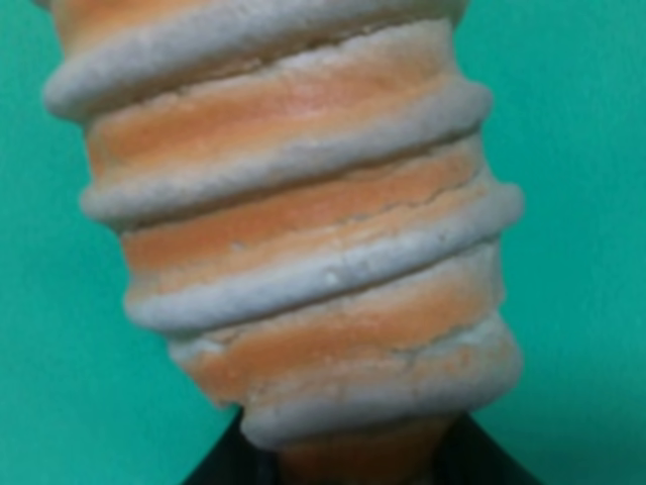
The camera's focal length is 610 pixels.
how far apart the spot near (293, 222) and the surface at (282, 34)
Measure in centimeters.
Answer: ~2.2cm
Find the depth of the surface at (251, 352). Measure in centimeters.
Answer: ~7.8cm
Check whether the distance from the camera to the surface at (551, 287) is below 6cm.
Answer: no
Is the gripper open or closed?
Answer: Unclear; its dark parts are mostly out of view
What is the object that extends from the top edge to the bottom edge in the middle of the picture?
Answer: An object with raised, slanting bands
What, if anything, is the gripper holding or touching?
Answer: It appears to be touching or holding the lower end of a ridged orange and whitish-grey object, although the contact is not entirely clear.
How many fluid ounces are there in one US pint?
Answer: 16 fluid ounces
